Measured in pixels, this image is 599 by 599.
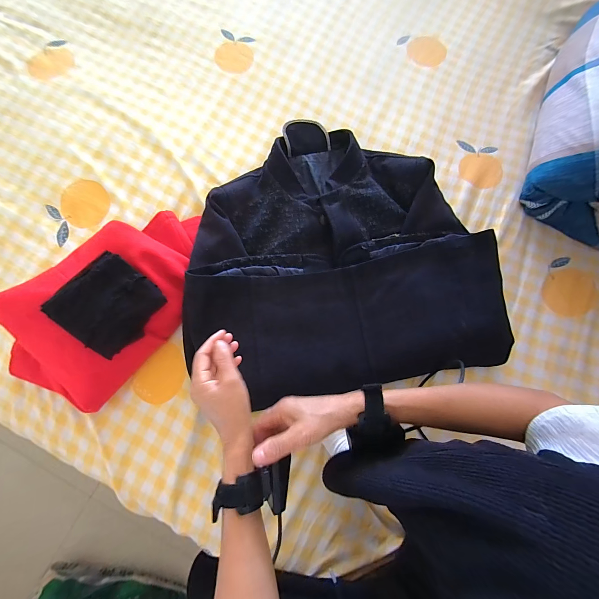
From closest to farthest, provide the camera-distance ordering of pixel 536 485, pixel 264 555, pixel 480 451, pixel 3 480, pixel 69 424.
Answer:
1. pixel 536 485
2. pixel 480 451
3. pixel 264 555
4. pixel 69 424
5. pixel 3 480

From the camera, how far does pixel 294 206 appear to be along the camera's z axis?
53.1 centimetres

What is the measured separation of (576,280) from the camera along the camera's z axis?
0.542 m

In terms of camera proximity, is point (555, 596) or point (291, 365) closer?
point (555, 596)

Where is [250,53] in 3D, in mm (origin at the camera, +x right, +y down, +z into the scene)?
(-116, -581, 652)

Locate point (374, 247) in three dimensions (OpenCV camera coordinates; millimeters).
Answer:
(137, -95, 506)

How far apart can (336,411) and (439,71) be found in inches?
31.82

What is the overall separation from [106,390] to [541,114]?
39.96 inches

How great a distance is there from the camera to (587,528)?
0.470 ft

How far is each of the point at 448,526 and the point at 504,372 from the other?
0.397 metres

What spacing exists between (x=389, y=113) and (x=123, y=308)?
66.8 cm

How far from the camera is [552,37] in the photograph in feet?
2.325

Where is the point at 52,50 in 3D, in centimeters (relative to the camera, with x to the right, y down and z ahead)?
(-58.1, -58.6, 64.8)

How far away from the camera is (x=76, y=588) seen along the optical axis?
696 mm

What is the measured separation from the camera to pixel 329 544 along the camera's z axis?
0.437 meters

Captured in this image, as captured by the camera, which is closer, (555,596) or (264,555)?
(555,596)

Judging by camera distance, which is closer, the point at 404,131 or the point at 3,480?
the point at 404,131

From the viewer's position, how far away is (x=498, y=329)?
0.454m

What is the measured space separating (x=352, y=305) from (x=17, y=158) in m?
0.740

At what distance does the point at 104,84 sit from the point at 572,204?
3.328 feet

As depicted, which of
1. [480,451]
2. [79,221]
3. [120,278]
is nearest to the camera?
[480,451]

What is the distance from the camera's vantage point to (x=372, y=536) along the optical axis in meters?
0.445

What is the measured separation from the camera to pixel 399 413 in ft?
1.020
